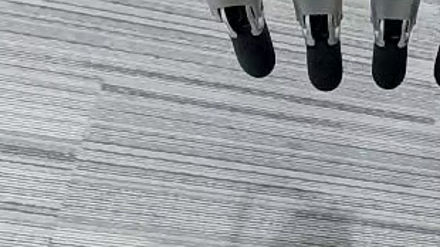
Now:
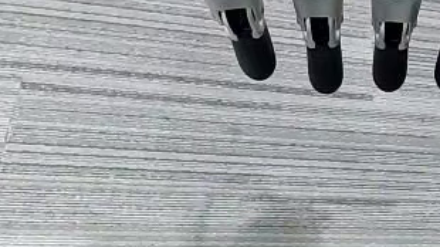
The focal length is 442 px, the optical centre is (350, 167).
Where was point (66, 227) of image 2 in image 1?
[129, 227]
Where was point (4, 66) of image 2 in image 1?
[88, 67]
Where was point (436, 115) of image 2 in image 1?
out of view
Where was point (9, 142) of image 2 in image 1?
[85, 140]
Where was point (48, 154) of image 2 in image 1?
[120, 154]
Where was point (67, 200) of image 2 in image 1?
[133, 201]
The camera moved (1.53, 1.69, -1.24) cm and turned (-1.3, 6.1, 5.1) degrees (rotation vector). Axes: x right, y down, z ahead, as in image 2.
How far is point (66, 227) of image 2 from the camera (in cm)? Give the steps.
In image 1: (129, 227)
Lens distortion: small
Without the rotation = (129, 227) rotated by (1.3, -6.1, -5.1) degrees = (74, 243)
Shift in y = 243 - 227 = 16 px
Pixels from centre = 243 - 167 = 76 px
Depth = (focal length * move down - pixels from centre * move ahead) / shift = (442 * 1.69 - 76 * (-1.24)) / 16 = (746.98 - (-94.24)) / 16 = 841.22 / 16 = 52.6 cm
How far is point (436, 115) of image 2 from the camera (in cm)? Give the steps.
In image 1: out of view, so can't triangulate
Estimated depth ≈ 66.9 cm
